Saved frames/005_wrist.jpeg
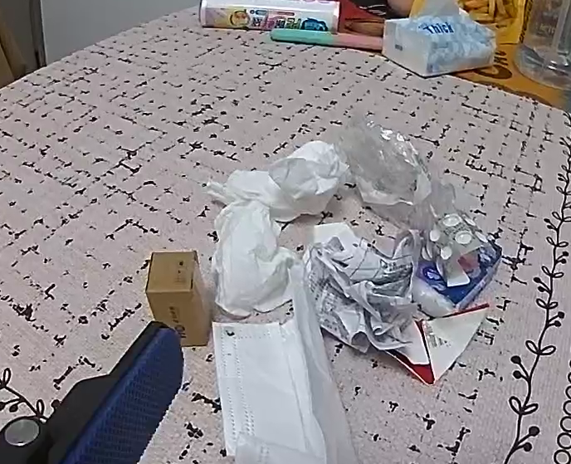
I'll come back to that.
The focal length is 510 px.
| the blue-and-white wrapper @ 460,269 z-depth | 12.5 inches. |
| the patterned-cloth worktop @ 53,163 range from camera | 16.7 inches. |
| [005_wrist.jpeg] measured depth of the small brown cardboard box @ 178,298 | 10.3 inches. |
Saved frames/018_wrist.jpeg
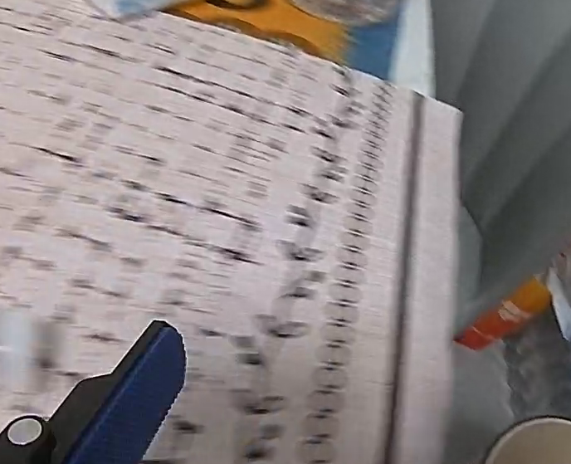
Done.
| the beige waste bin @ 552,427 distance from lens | 22.1 inches. |
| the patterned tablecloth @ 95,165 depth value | 10.6 inches. |
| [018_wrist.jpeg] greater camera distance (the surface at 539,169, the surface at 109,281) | The surface at 539,169. |
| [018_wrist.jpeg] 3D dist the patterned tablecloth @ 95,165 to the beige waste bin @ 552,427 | 23.7 inches. |
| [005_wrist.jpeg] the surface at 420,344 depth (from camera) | 11.3 inches. |
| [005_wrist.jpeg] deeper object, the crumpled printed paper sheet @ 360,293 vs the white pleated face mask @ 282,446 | The crumpled printed paper sheet. |
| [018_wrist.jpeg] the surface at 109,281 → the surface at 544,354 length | 39.3 inches. |
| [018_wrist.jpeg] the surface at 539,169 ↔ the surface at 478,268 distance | 6.6 inches. |
